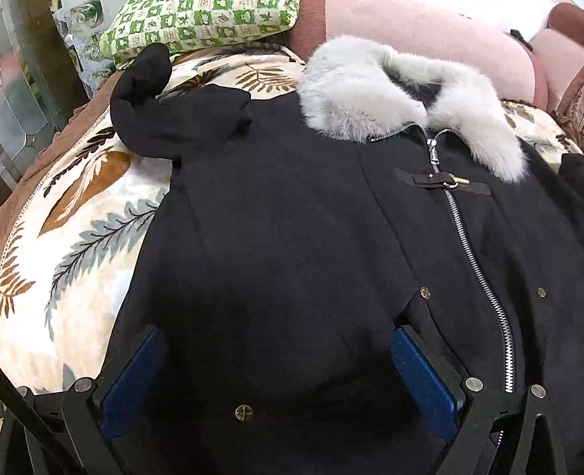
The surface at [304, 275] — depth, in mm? 162 mm
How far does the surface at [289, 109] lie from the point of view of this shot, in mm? 321 mm
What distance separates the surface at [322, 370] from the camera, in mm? 127 mm
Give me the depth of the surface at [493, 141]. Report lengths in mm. 257 mm
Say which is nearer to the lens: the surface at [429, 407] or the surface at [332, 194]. The surface at [429, 407]
